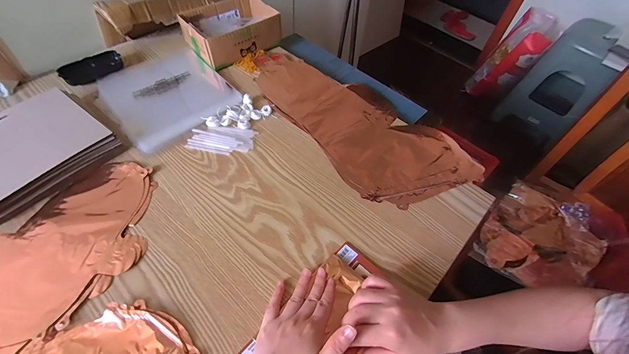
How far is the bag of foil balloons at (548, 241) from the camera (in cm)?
77.9
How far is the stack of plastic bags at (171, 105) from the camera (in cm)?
58.2
